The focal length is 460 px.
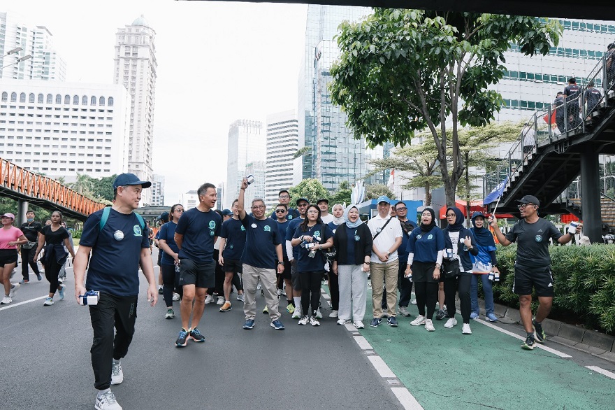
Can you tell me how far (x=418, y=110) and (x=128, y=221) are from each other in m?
9.19

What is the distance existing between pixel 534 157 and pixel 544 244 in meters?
9.89

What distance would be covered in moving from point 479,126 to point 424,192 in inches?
1685

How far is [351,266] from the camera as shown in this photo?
296 inches

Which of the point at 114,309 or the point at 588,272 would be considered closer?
the point at 114,309

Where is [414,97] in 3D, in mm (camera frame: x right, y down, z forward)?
(2802, -2820, 12172)

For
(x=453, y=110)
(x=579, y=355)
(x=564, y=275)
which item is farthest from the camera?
(x=453, y=110)

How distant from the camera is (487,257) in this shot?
815 centimetres

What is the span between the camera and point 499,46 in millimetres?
9969

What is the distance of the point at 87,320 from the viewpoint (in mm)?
7430

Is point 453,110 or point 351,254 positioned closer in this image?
point 351,254

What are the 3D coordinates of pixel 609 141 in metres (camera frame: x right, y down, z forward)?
(8.07, -1.69, 12.40)

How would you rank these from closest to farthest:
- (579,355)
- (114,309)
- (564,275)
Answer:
(114,309) → (579,355) → (564,275)

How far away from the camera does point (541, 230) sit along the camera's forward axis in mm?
6086

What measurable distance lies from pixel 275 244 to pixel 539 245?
12.3 ft

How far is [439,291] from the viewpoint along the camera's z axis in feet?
27.5

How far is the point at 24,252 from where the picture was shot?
41.3 ft

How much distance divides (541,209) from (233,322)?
14323 millimetres

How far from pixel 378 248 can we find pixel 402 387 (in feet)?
12.0

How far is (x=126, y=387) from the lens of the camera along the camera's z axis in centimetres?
431

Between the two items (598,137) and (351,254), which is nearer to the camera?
(351,254)

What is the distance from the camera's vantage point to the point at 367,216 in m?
28.8

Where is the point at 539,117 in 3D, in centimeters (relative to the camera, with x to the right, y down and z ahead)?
(725, -274, 1448)
